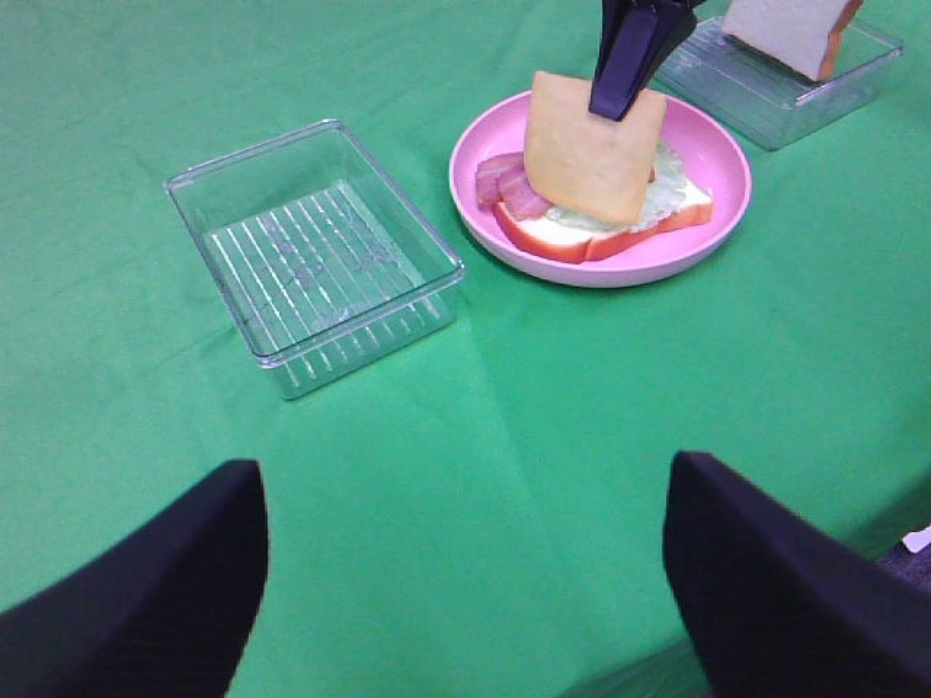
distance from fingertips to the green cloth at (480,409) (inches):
11.9
